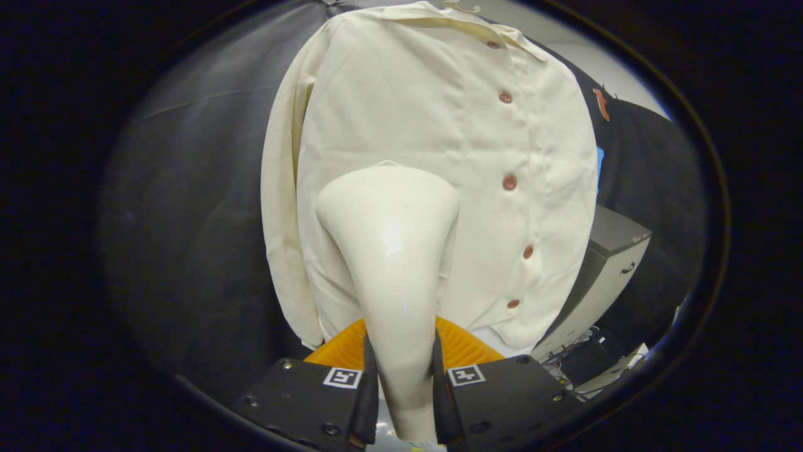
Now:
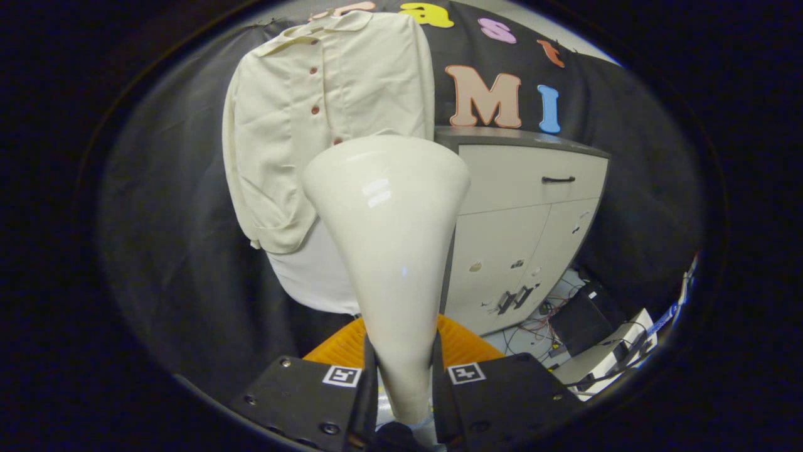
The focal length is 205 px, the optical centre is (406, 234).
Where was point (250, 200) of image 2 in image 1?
[333, 302]
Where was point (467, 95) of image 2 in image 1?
hidden
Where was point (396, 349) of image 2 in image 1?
moved
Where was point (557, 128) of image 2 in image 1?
[597, 189]
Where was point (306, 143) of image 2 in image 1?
[491, 234]
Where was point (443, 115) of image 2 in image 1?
hidden
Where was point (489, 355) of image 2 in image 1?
on the gripper
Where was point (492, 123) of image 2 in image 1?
hidden
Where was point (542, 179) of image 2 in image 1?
[620, 269]
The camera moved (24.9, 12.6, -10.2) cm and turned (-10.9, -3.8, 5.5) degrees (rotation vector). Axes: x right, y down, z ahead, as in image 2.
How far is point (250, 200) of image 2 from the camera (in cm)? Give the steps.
Same point in image 1: (333, 302)
Lens distortion: too large to triangulate
Depth ≈ 31.5 cm
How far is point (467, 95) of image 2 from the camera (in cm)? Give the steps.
Same point in image 1: hidden, so can't triangulate
Depth ≈ 54.2 cm
